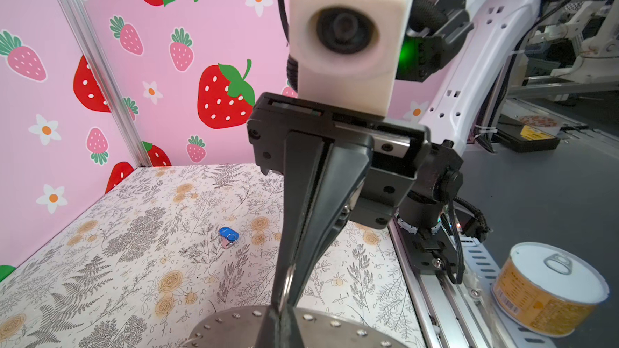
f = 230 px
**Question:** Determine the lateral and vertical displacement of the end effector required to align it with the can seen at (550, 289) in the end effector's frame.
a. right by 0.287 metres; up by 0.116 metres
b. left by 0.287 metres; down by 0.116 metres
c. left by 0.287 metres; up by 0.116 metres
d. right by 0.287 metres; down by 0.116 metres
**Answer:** d. right by 0.287 metres; down by 0.116 metres

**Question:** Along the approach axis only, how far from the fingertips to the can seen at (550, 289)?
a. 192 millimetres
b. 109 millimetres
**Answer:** b. 109 millimetres

